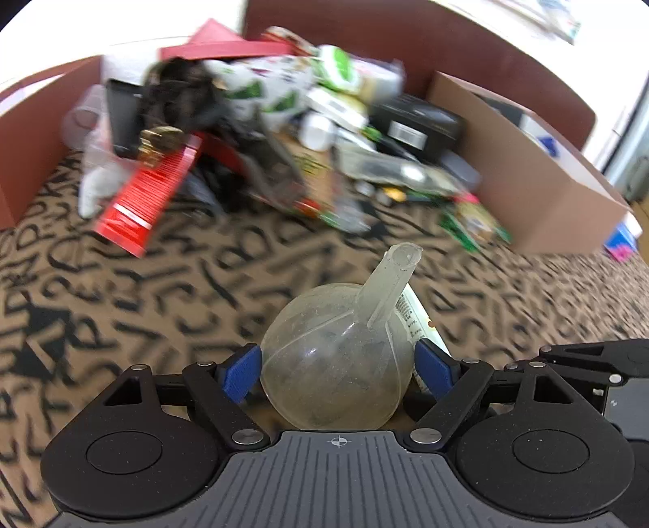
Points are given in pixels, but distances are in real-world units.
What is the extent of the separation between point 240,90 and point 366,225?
16.5 centimetres

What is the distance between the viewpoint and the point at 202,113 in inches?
6.96

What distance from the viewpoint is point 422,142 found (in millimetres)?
318

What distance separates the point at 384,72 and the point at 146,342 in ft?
1.33

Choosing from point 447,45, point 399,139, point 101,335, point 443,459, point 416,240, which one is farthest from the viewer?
point 447,45

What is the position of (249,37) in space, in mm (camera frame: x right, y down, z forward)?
(-123, -335, 316)

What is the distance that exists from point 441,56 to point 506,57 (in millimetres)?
148

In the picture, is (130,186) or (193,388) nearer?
(193,388)

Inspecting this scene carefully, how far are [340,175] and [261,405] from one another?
0.730ft

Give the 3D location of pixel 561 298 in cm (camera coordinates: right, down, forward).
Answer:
(26.2, 2.7, 28.0)

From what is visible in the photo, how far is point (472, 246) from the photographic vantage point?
11.38 inches

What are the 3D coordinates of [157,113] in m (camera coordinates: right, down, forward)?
(-0.127, -0.115, 0.165)

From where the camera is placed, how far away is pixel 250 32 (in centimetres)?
31.1

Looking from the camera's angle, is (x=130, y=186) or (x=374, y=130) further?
(x=374, y=130)

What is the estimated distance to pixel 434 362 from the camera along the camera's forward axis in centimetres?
11.4

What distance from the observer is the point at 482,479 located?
43 millimetres

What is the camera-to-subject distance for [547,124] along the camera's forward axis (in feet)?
1.47

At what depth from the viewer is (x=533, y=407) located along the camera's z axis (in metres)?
0.06

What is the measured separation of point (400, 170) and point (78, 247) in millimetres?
309

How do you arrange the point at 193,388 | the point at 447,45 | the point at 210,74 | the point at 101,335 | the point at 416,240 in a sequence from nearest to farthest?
the point at 193,388, the point at 101,335, the point at 210,74, the point at 416,240, the point at 447,45

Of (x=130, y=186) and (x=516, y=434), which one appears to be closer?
(x=516, y=434)

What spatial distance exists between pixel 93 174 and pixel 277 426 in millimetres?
248

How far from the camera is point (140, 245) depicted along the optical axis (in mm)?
175
